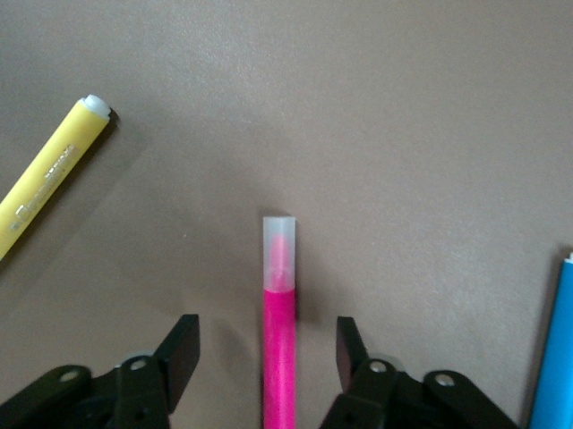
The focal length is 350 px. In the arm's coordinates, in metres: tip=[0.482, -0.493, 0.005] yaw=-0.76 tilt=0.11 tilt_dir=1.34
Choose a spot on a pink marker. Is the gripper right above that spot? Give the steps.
Pink marker: at (278, 344)
Spot straight below the gripper: (267, 349)
Error right in the image ~ 0.006 m
Error up in the image ~ 0.003 m
Image right, in the arm's axes = (cos(yaw), sin(yaw)) = (cos(-0.76), sin(-0.76)) = (0.725, -0.689)
Image up, in the arm's axes = (-sin(yaw), cos(yaw)) = (0.689, 0.725)
Move = error right * image right + error up * image up = 0.006 * (0.725, -0.689) + 0.003 * (0.689, 0.725) = (0.006, -0.002) m
New position = tip + move = (0.482, -0.493) + (0.006, -0.002) = (0.488, -0.495) m
Distance to move = sqrt(0.006**2 + (-0.002)**2) = 0.006 m
Lined up (within 0.02 m)? 0.006 < 0.02, so yes
